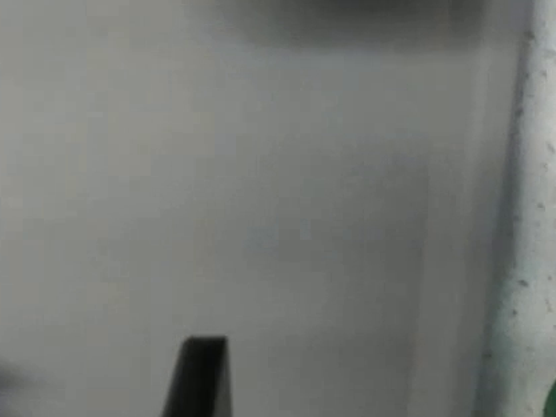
Camera distance of the point at [79, 133]? In metres, please. Reply in plain English. -> The camera is 0.309 meters from the point at [79, 133].
How far do you reckon the point at [462, 7] is from the point at [236, 85]? In metres, please. Reply in plain English. -> About 0.071 meters apart.
What distance separates the point at [192, 76] from the camera? In metres, please. Reply in plain English. -> Looks like 0.299 meters.
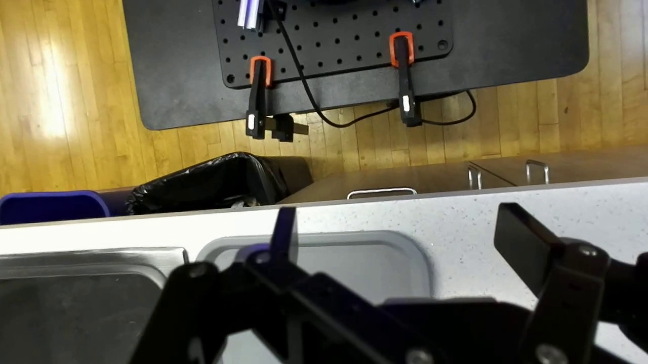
Camera distance of the tray at [364, 263]? In metres, please. Reply in plain English. -> The camera is 0.455 meters from the tray at [364, 263].
How far do you reckon the point at [551, 198] is from the tray at [364, 263]? In metres, please. Reply in plain English. -> About 0.222 meters apart.
What distance separates the point at [299, 240] from the camera? In metres, please. Reply in plain English. -> Looks like 0.454 meters.
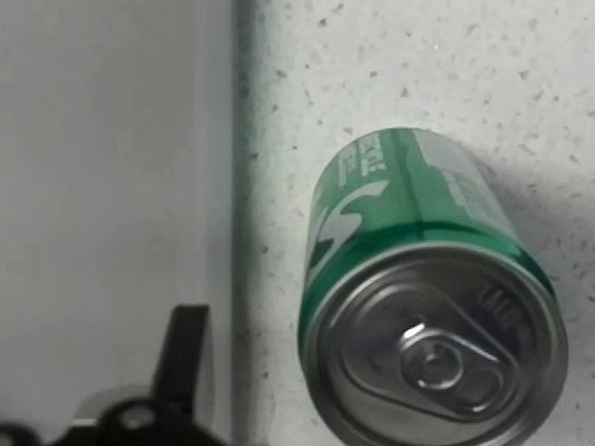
Camera distance of the point at [183, 275]? In metres, please. Reply in plain English. -> The camera is 0.270 meters from the point at [183, 275].
How far do you reckon the point at [497, 394] is from the point at [234, 97]? In metres, please. Reply in plain English. -> About 0.119 meters apart.
What distance separates the point at [332, 332] from the camera? In metres, please. Reply in plain English. -> Looks like 0.159 meters.
